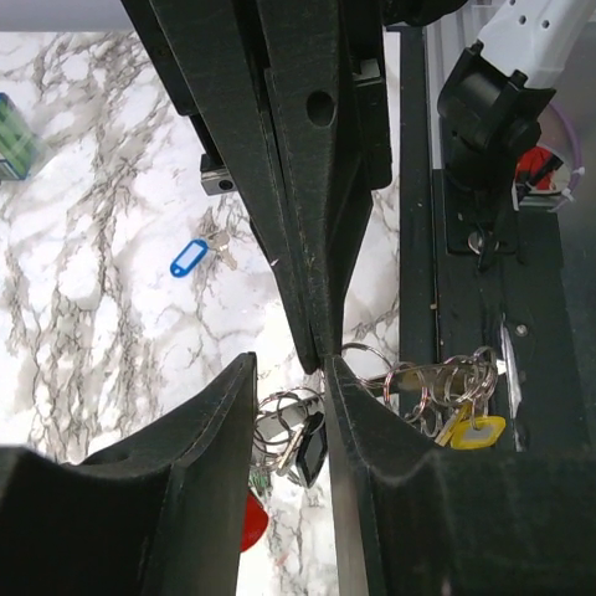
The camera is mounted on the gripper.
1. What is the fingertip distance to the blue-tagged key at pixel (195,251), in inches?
15.3
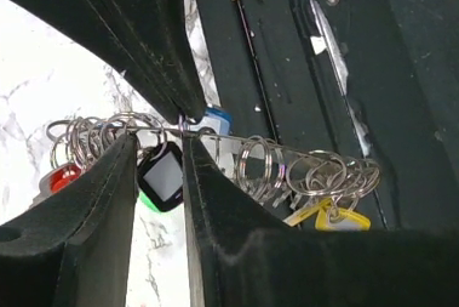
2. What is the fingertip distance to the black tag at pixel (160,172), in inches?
0.8
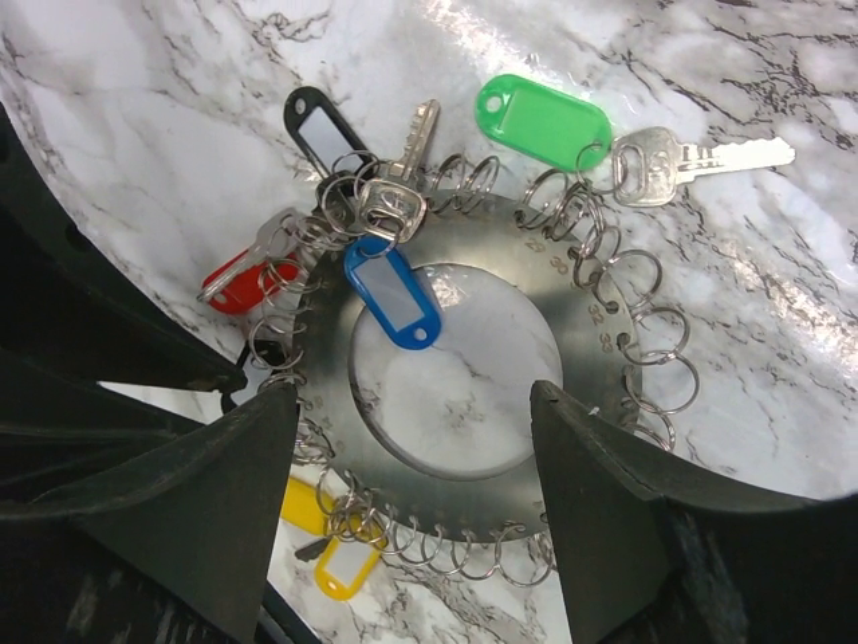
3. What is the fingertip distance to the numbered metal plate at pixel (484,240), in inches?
2.9
